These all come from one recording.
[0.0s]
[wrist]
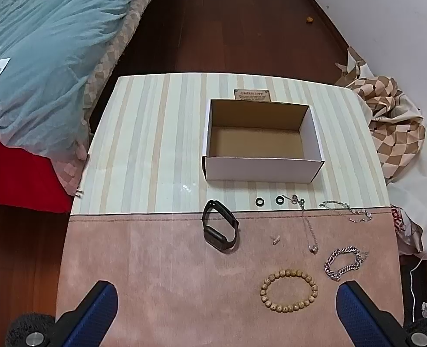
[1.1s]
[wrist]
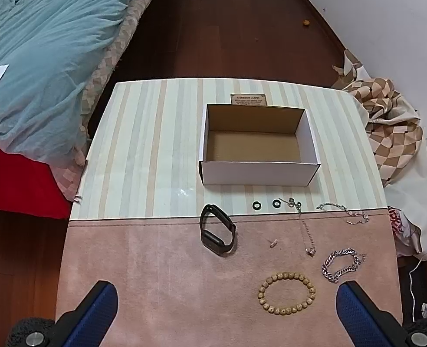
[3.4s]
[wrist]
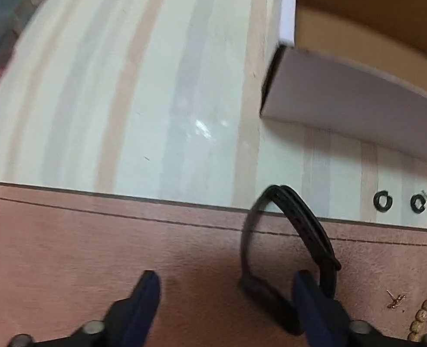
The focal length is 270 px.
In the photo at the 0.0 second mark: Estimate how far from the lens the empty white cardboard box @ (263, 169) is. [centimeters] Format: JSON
{"estimate_cm": 39.9}
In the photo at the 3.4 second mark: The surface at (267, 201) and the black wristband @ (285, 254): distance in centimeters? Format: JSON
{"estimate_cm": 3.1}
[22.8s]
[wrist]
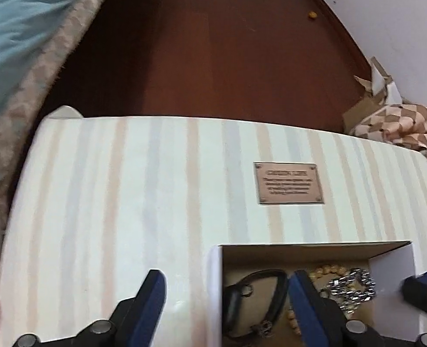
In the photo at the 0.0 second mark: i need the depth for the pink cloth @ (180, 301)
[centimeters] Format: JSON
{"estimate_cm": 34.0}
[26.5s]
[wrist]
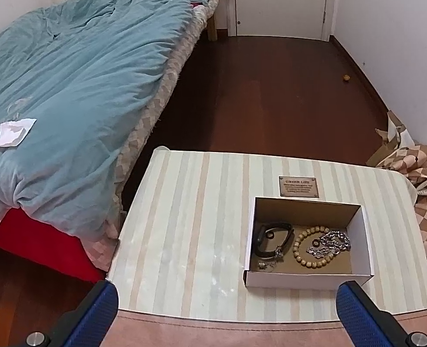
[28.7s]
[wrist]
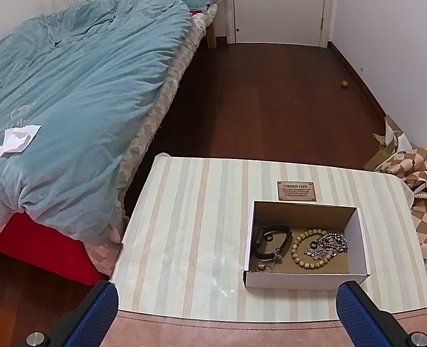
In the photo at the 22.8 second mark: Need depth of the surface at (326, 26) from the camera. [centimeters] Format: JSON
{"estimate_cm": 131.4}
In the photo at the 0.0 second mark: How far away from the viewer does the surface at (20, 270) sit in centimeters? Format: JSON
{"estimate_cm": 76.4}
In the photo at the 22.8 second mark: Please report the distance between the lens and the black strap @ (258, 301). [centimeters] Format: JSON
{"estimate_cm": 21.5}
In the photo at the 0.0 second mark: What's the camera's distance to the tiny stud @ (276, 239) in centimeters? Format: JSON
{"estimate_cm": 38.0}
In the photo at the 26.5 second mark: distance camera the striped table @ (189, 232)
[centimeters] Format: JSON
{"estimate_cm": 44.3}
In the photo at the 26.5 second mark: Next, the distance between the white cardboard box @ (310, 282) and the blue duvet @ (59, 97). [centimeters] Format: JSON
{"estimate_cm": 59.8}
